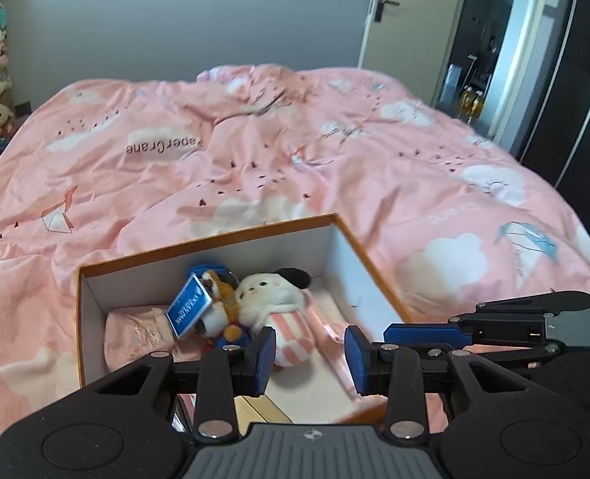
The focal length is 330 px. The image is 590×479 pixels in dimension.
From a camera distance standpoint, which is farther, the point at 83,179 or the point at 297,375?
the point at 83,179

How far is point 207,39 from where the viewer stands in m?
1.679

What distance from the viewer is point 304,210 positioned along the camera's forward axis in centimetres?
53.9

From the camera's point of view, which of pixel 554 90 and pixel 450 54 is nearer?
pixel 554 90

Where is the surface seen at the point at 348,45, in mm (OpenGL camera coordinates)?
(352, 1354, -1959)

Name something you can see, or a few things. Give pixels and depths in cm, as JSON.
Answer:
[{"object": "open orange-rimmed box", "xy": [205, 244], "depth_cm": 33.1}, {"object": "door", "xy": [403, 21], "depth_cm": 184.6}, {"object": "blue tag", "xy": [188, 306], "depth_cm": 31.0}, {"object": "pink cloud-print duvet", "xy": [267, 161], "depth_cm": 63.9}]

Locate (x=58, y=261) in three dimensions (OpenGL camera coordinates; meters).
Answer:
(-0.334, -0.025, -0.372)

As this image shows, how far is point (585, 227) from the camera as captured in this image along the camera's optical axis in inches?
53.15

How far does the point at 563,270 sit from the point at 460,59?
450.5 cm

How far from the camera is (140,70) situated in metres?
1.645

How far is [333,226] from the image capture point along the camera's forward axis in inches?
15.21

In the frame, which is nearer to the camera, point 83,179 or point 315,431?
point 315,431

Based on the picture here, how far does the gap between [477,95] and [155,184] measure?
13.490ft

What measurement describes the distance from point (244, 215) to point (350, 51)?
80.02 inches

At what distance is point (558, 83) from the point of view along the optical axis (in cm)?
132.6

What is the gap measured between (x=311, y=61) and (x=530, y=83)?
146.9 cm

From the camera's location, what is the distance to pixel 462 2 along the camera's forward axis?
1.815 meters

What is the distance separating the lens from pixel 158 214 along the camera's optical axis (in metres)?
0.458
